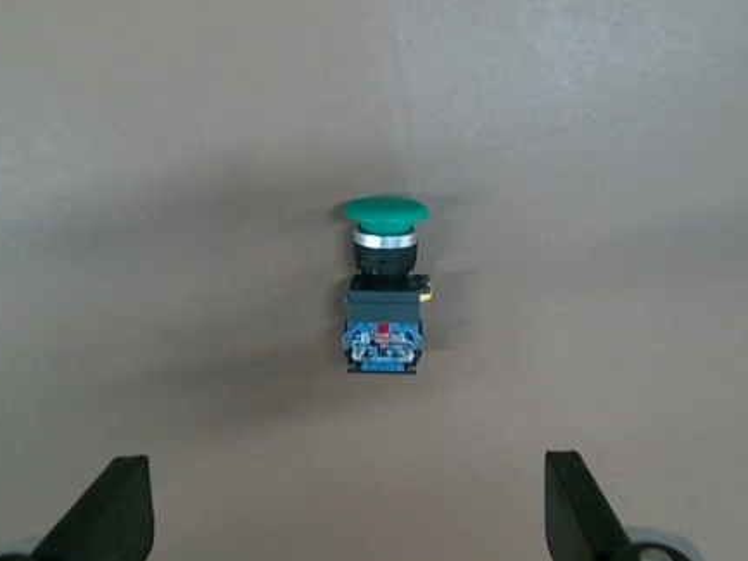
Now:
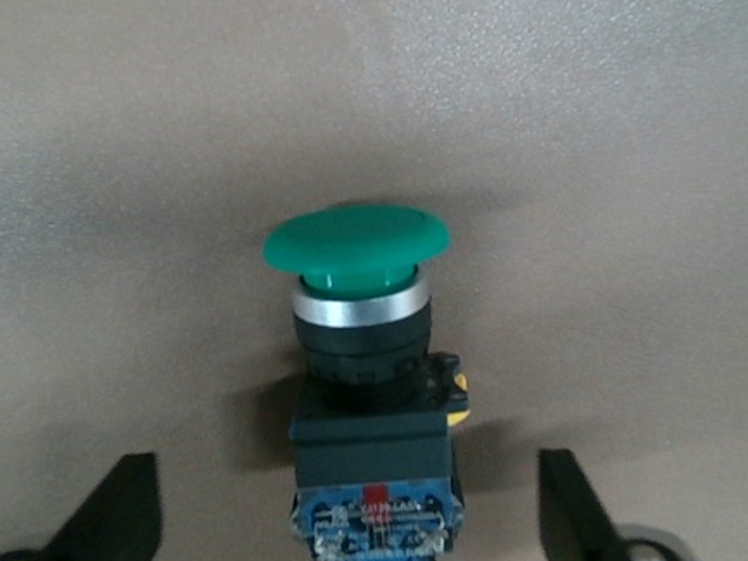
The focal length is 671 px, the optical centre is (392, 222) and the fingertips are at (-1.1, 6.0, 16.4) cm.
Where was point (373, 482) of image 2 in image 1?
[382, 322]
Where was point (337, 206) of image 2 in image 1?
[377, 195]
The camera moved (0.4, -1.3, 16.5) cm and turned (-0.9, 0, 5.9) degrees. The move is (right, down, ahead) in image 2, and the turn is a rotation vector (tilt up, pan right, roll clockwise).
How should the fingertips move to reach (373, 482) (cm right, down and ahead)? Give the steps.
Same point in image 1: (382, 322)
Lens distortion: small
With the camera's turn undone = (382, 322) rotated by (0.9, 0, -5.9) degrees = (392, 312)
Parallax in y = 312 - 482 = -170 px
Pixels from centre = 312 - 222 = 90 px
Depth = (focal length * move down - pixels from centre * move ahead) / parallax = (671 * (-1.3) - 90 * 16.5) / (-170) = (-872.3 - 1485) / (-170) = -2357.3 / (-170) = 13.9 cm
Right of the camera = (x - centre x) * depth / focal length = (373 - 392) * 13.9 / 671 = -0.4 cm
Down from the camera = (y - centre y) * depth / focal length = (482 - 222) * 13.9 / 671 = 5.4 cm
From the fingertips = (right, down, depth) - fingertips = (-0.4, 5.4, 13.9) - (-1.1, 6.0, 16.4) = (0.7, -0.6, -2.5) cm
Would the fingertips close on that exact spot? maybe
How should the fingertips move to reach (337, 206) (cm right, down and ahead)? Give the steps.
Same point in image 1: (377, 195)
Lens distortion: small
With the camera's turn undone = (377, 195) rotated by (0.9, 0, -5.9) degrees = (374, 186)
Parallax in x = 374 - 337 = 37 px
Pixels from centre = 374 - 392 = -18 px
Depth = (focal length * move right - pixels from centre * move ahead) / parallax = (671 * 0.4 - (-18) * 16.5) / 37 = (268.4 - (-297)) / 37 = 565.4 / 37 = 15.3 cm
Right of the camera = (x - centre x) * depth / focal length = (337 - 392) * 15.3 / 671 = -1.3 cm
Down from the camera = (y - centre y) * depth / focal length = (206 - 222) * 15.3 / 671 = -0.4 cm
From the fingertips = (right, down, depth) - fingertips = (-1.3, -0.4, 15.3) - (-1.1, 6.0, 16.4) = (-0.2, -6.4, -1.1) cm
Would the fingertips close on that exact spot? no
